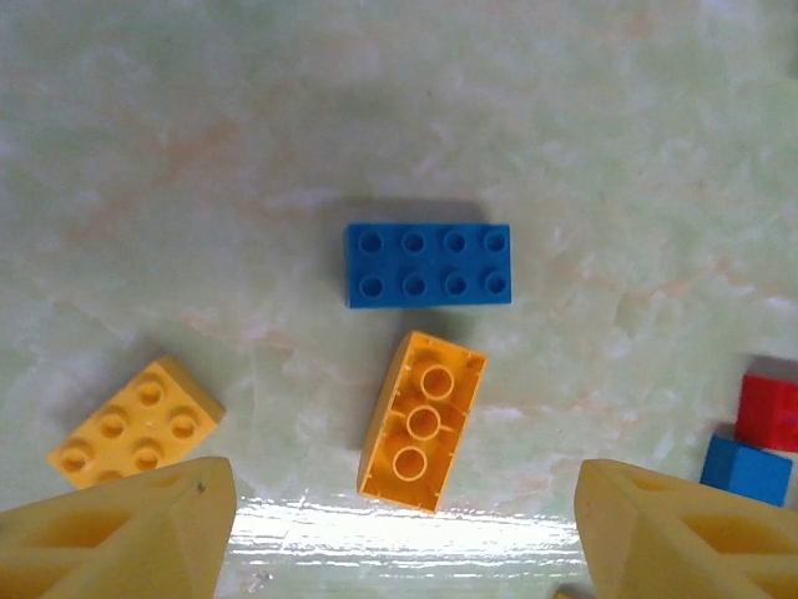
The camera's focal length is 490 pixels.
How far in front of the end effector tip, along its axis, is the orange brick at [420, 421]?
7.6 cm
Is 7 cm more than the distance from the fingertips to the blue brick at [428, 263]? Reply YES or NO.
NO
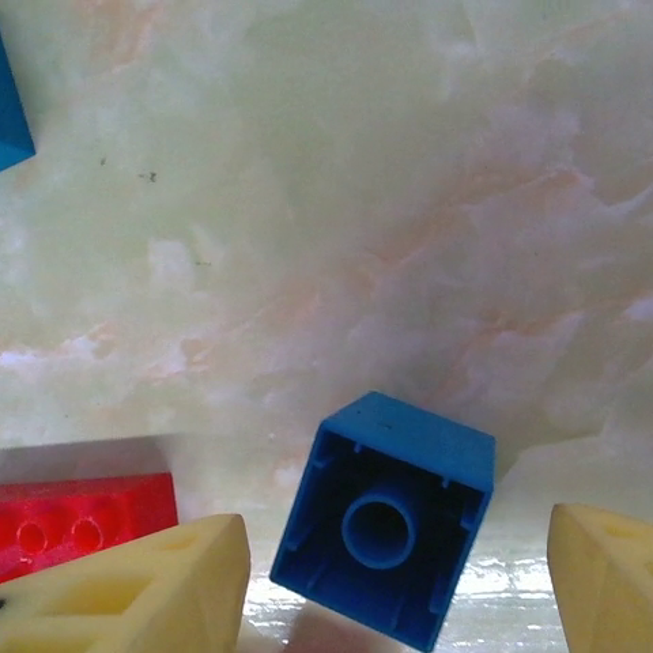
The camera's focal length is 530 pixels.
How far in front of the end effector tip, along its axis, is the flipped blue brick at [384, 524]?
0.7 cm
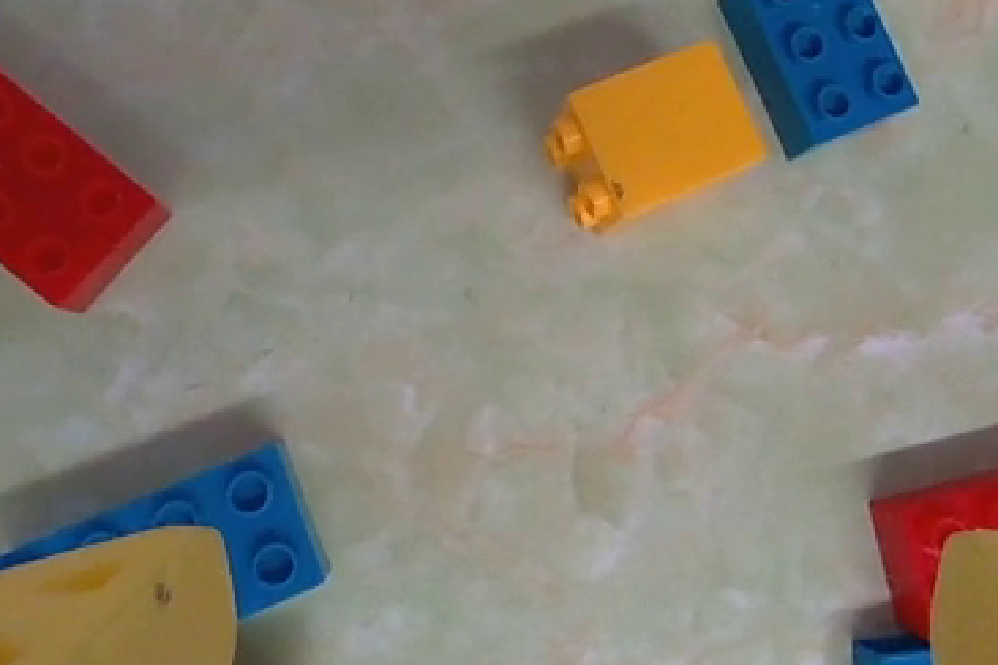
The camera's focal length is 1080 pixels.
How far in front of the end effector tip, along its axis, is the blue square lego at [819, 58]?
18.1 cm
